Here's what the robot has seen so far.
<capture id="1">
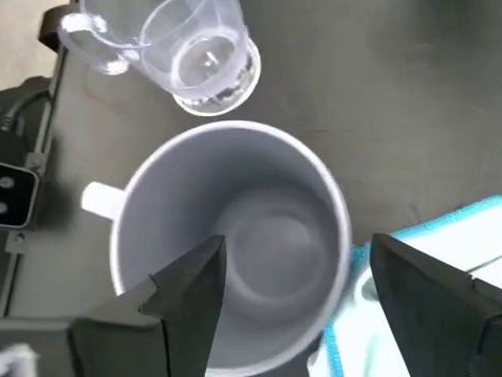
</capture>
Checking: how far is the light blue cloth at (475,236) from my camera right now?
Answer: around 5.9 inches
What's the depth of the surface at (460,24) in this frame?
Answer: around 7.5 inches
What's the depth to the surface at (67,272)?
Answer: around 9.4 inches
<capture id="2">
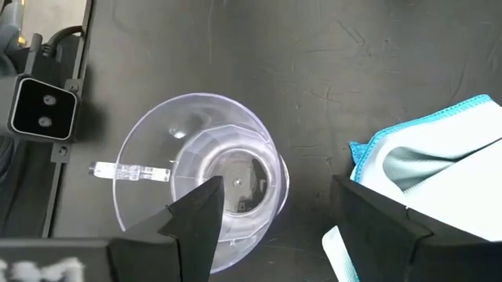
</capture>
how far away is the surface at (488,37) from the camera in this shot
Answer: around 6.2 inches
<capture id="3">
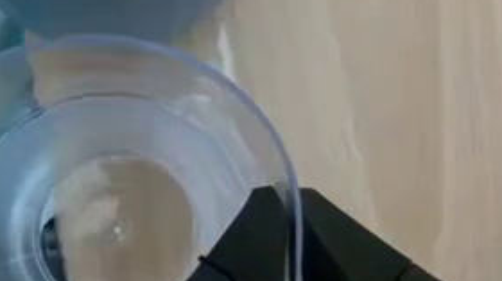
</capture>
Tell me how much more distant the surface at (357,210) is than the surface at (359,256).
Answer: around 3.9 inches
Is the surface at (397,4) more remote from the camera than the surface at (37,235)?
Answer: yep
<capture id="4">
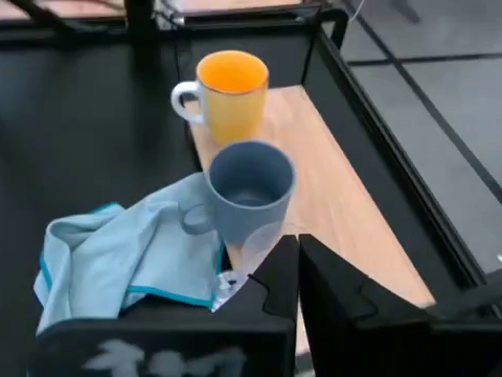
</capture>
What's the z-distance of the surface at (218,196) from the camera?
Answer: around 12.1 inches
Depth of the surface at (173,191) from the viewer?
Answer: around 17.5 inches
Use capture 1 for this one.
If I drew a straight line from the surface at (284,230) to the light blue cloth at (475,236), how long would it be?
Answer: around 3.8 inches
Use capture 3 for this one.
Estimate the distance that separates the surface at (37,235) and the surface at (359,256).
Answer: around 3.3 inches
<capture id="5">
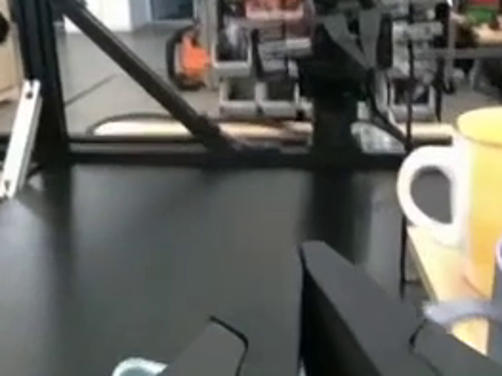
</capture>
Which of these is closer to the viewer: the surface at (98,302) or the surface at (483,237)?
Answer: the surface at (483,237)
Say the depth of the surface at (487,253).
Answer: around 14.5 inches
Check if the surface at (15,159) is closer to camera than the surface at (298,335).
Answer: nope
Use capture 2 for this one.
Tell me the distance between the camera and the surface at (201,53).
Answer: around 8.1 inches
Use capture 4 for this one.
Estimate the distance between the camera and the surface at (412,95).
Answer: around 81.1 inches
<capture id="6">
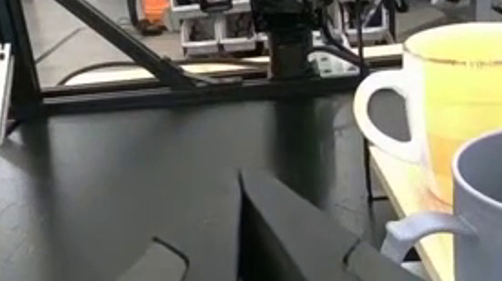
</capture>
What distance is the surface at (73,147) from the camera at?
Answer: around 25.7 inches
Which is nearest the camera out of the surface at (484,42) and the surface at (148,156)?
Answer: the surface at (484,42)
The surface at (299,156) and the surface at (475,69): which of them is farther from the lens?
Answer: the surface at (299,156)
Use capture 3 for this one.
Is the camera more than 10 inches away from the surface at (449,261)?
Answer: nope
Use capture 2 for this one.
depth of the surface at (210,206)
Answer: around 3.2 inches
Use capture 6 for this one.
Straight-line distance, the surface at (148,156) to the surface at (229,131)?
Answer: around 3.8 inches
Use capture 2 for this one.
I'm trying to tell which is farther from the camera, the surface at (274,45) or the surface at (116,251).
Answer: the surface at (274,45)
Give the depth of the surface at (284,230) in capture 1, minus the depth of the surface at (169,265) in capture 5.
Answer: -12.7 inches
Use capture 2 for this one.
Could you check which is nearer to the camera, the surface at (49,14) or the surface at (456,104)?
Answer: the surface at (456,104)
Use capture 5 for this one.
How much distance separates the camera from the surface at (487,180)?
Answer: around 13.7 inches
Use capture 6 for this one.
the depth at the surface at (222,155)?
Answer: around 23.5 inches
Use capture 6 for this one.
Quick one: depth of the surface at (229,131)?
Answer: around 25.5 inches
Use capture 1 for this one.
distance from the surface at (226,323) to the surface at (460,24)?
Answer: around 8.3 inches
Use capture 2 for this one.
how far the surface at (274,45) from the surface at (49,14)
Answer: around 9.5 inches
